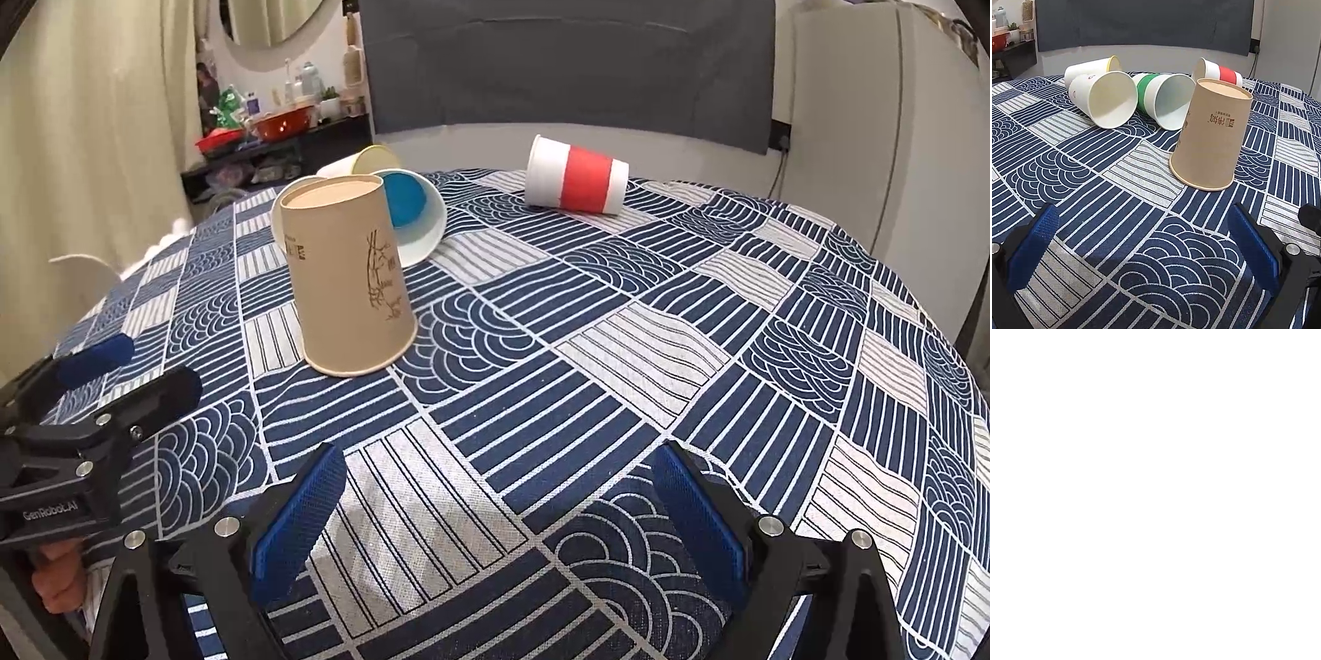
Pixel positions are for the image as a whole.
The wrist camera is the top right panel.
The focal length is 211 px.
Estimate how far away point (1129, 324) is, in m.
0.089
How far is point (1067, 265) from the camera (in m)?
0.119
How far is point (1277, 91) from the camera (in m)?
0.475
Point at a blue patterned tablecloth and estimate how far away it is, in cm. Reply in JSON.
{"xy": [1040, 169], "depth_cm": 19.7}
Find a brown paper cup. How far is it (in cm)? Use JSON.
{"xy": [1212, 135], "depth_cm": 16.0}
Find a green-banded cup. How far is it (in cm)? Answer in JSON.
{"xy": [1165, 99], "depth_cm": 30.6}
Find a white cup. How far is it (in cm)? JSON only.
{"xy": [1105, 98], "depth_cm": 25.7}
